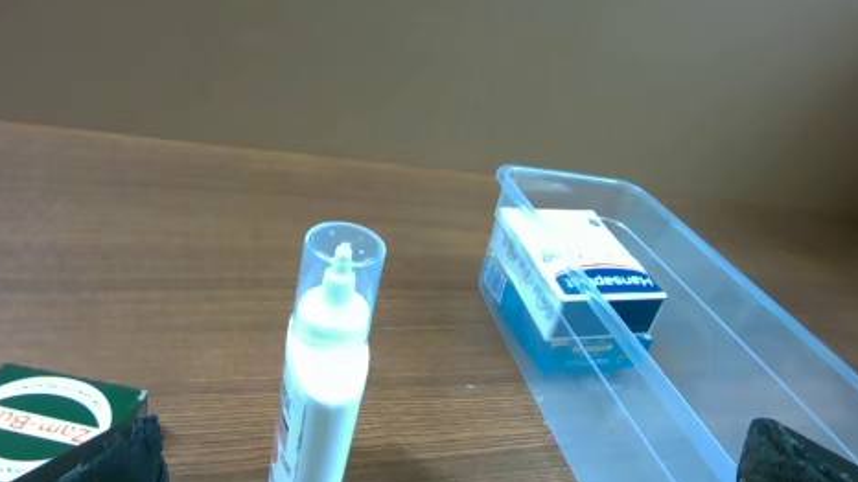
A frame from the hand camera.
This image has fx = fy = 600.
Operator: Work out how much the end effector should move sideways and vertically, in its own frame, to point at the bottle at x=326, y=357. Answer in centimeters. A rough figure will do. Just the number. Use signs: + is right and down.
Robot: -5, 6
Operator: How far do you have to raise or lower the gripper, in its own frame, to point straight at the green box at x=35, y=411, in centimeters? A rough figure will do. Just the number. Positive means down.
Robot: 11
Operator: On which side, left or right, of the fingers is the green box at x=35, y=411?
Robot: left
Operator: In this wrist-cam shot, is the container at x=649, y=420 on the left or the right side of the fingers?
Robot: right
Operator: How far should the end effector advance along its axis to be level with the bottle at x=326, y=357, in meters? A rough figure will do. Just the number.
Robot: 0.10
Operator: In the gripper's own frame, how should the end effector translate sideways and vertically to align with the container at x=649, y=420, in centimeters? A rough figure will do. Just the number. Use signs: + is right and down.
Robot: 9, 12
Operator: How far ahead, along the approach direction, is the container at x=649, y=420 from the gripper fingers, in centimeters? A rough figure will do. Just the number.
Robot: 14
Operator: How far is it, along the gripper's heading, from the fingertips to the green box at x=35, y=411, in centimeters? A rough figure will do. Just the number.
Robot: 12
